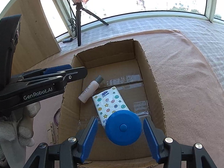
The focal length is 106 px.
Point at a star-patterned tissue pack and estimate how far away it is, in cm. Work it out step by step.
Pixel: (110, 101)
Opposite edges: (97, 112), (122, 98)
Span in the image = √((122 - 97)² + (112 - 98)²) = 29 px
Physical span ≈ 5.3 cm
Distance from the camera = focal length × physical span / span in the image = 106 × 5.3 / 29 = 19.4 cm
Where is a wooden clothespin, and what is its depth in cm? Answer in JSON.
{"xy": [52, 132], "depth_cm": 22.0}
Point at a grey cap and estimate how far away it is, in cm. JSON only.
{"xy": [98, 79], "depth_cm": 24.9}
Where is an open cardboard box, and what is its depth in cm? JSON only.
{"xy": [153, 83], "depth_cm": 16.7}
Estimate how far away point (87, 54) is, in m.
0.260
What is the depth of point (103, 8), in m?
0.425
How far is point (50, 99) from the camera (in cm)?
27.7
